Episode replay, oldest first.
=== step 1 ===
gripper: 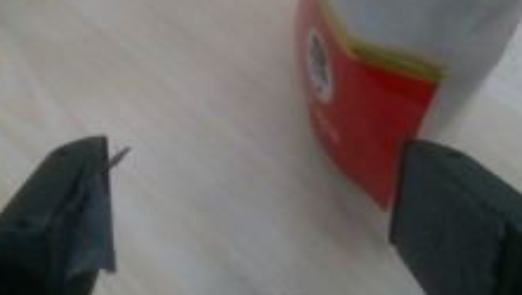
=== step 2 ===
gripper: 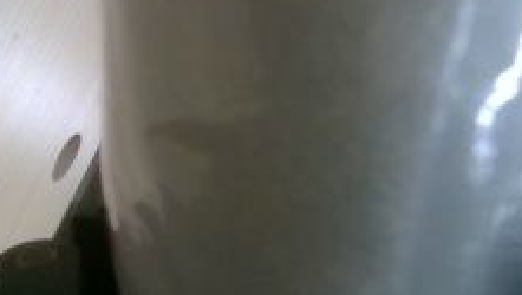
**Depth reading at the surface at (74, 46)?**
36.1 cm

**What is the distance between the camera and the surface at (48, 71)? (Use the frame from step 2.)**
33.5 cm

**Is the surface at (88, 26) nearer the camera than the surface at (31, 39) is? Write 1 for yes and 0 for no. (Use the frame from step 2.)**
0

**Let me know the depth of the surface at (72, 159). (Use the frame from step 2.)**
47.8 cm

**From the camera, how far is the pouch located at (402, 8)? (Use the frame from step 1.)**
10.8 cm

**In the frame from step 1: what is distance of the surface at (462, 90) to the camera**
12.0 cm

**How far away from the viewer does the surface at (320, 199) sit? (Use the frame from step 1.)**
17.1 cm

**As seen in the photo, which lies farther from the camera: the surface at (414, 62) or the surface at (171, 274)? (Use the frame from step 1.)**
the surface at (171, 274)

